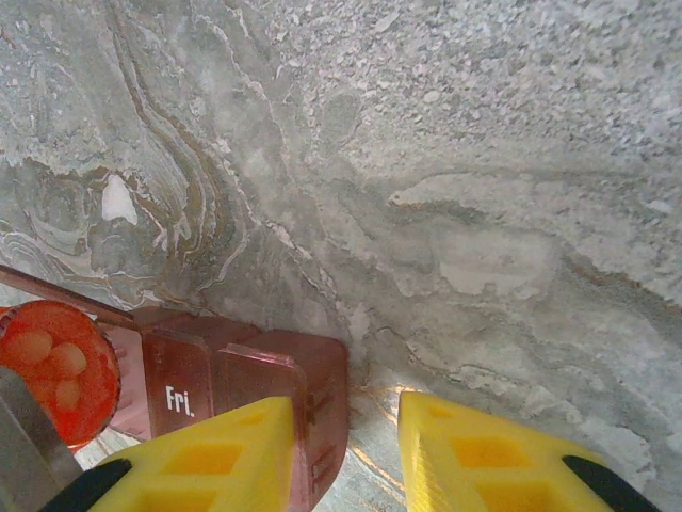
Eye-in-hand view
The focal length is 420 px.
From the lens, the containers @ <239, 385> is about 10.5 cm away.
The depth of the bench @ <480, 160> is 8.8 cm.
The camera is separated from the spot at pixel <433, 282> by 9.7 cm.
